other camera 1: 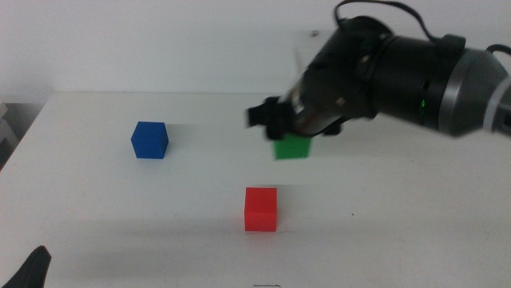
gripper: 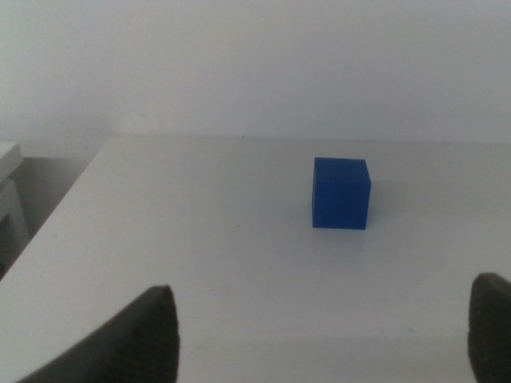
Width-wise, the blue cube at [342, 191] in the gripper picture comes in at 5 cm.
